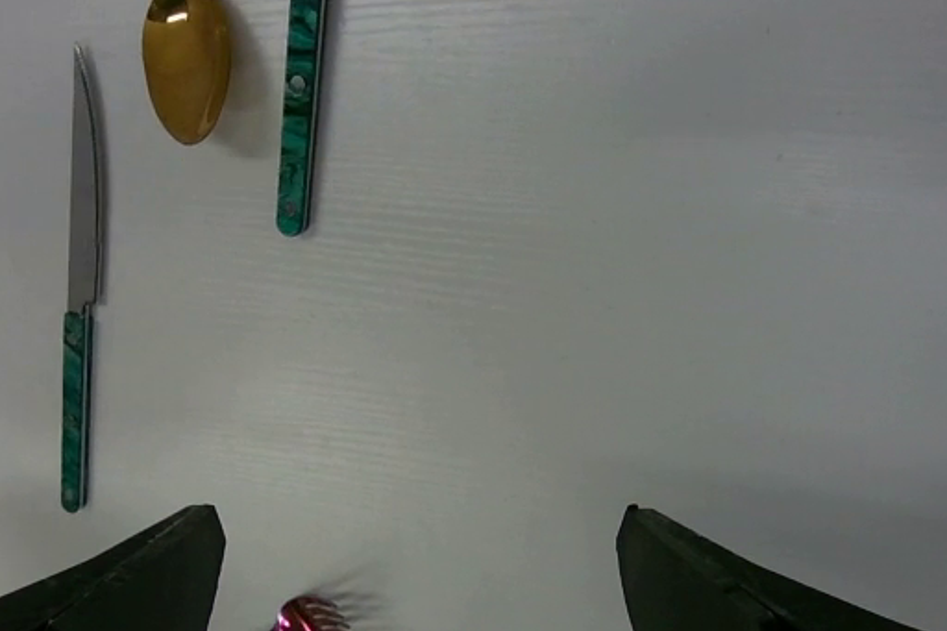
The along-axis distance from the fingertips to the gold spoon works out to 20 centimetres.
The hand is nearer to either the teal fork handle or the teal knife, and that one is the teal fork handle.
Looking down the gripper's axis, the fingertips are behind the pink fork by 8 centimetres.
